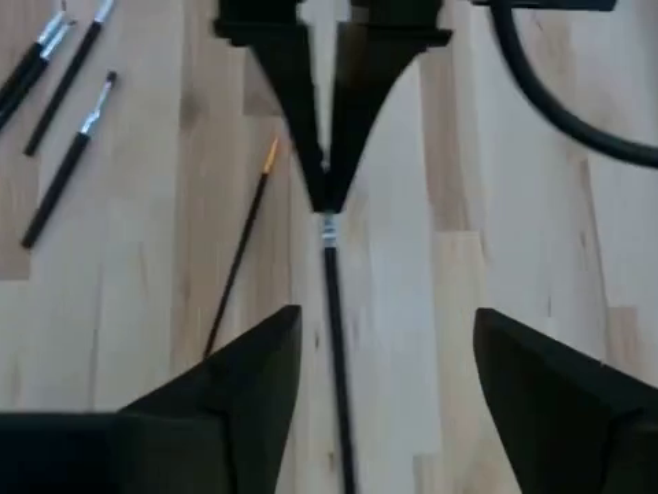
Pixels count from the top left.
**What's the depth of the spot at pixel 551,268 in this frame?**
Around 12.5 inches.

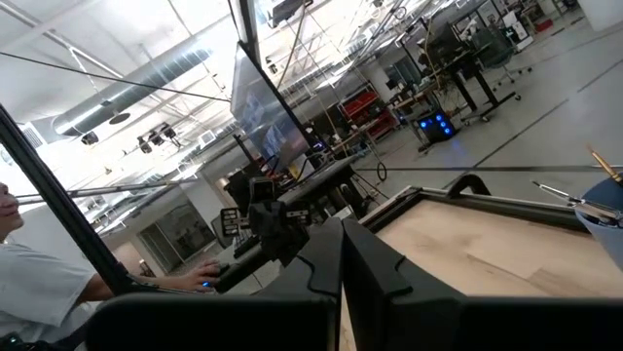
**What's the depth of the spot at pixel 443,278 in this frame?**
Around 18.6 inches.

